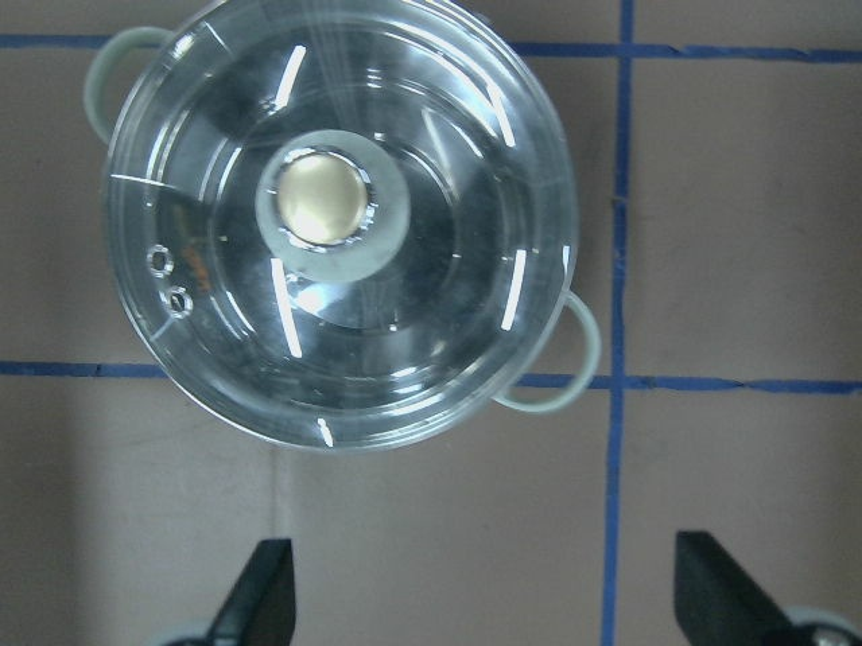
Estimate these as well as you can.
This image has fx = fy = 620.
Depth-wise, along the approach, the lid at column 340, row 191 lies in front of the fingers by 111 millimetres.
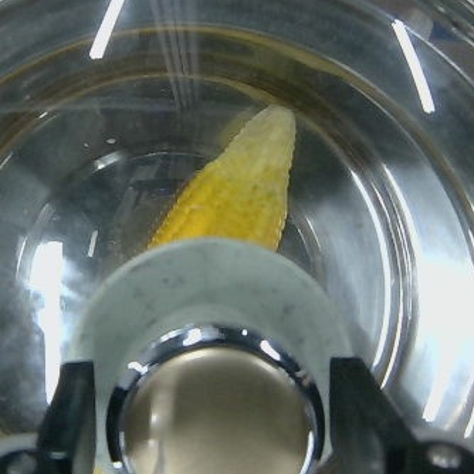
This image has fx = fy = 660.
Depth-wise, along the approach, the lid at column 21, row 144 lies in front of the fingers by 84 millimetres.
